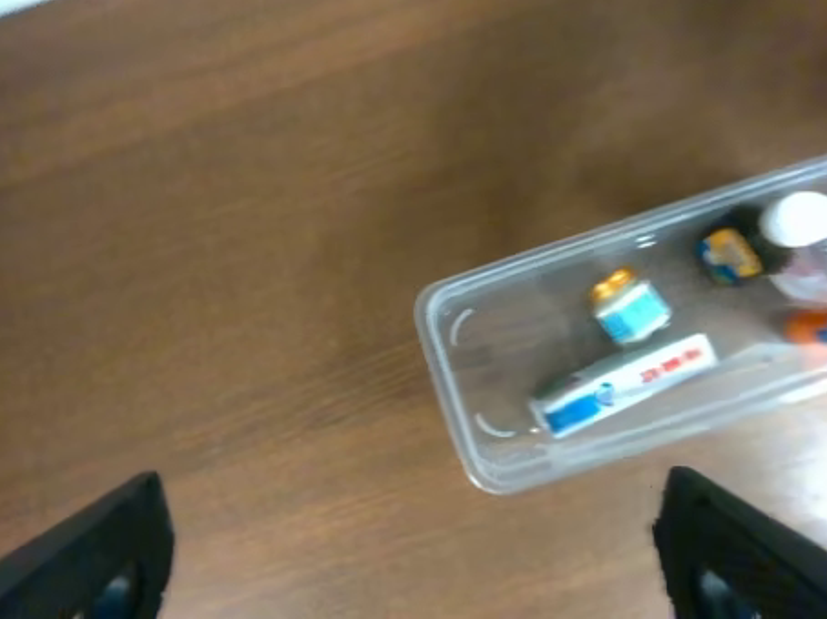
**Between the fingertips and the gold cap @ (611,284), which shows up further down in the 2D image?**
the fingertips

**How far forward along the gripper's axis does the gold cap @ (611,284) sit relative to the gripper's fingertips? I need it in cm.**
31

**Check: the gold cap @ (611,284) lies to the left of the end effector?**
no

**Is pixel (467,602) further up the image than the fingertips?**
no

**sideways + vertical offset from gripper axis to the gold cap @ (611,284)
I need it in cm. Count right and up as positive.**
[13, -11]

